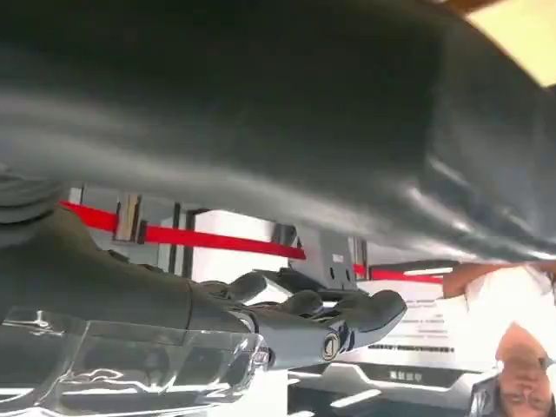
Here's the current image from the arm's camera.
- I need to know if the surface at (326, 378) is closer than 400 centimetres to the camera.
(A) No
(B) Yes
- (A) No
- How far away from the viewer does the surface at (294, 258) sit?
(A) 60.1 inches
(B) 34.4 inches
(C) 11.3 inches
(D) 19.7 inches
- (A) 60.1 inches
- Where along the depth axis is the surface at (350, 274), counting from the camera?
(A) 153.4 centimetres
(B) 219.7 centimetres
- (A) 153.4 centimetres
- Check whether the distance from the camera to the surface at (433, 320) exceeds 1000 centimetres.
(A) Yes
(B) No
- (B) No
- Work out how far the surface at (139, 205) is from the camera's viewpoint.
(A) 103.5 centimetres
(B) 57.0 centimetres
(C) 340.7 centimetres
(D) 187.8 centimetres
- (A) 103.5 centimetres
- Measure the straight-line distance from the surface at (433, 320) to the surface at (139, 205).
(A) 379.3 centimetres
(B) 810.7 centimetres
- (B) 810.7 centimetres
